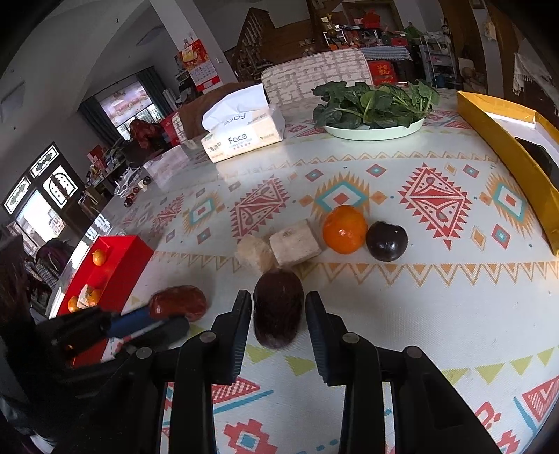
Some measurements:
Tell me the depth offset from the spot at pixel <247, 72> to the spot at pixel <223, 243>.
-241.6 cm.

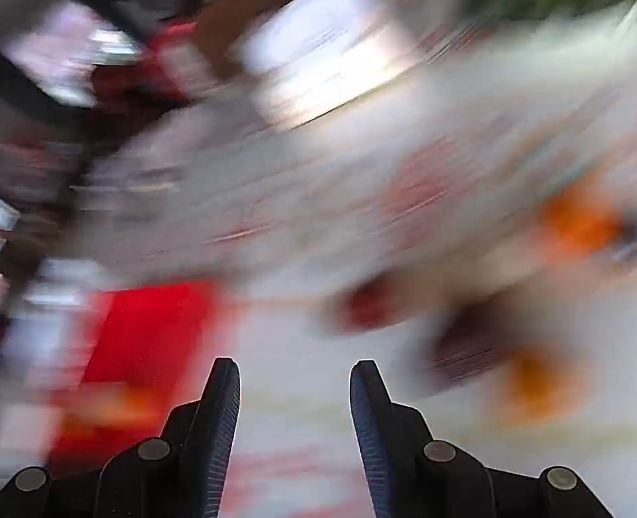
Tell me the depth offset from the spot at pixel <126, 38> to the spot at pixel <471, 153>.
-472.6 cm.

